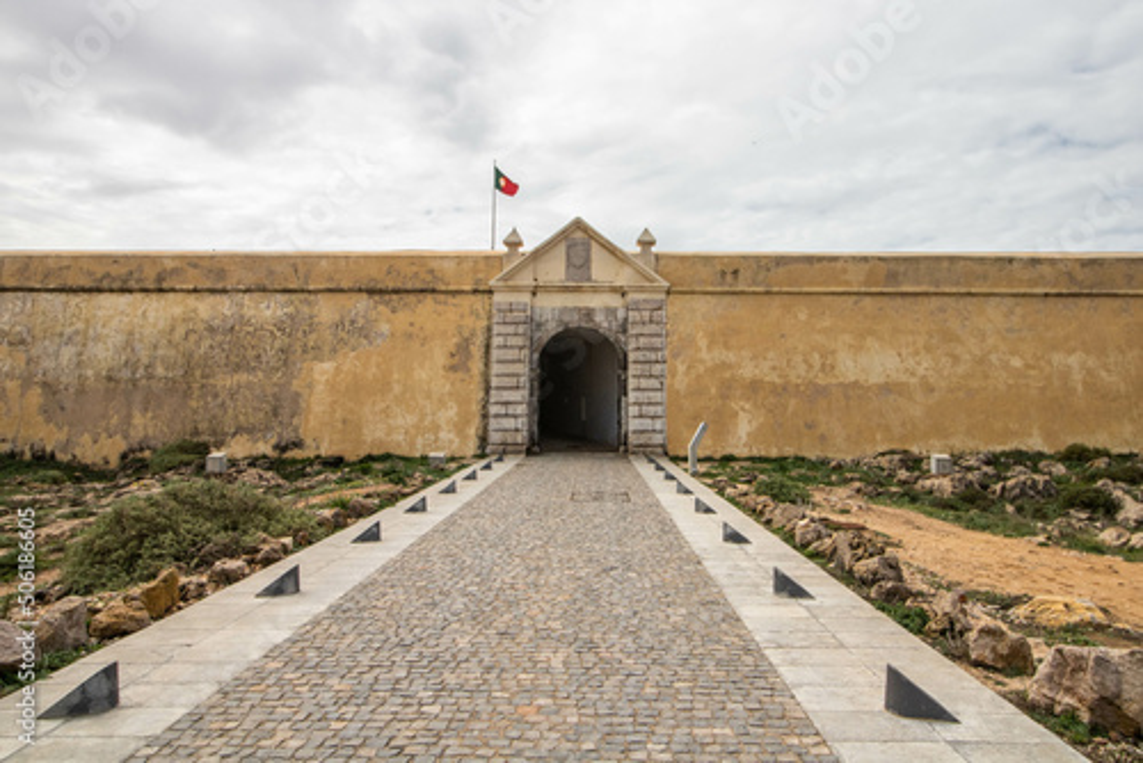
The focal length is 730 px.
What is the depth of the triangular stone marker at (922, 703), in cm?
332.8
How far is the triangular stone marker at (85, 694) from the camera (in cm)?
331.1
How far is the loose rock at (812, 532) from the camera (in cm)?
711.7
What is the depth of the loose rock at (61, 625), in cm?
422.3
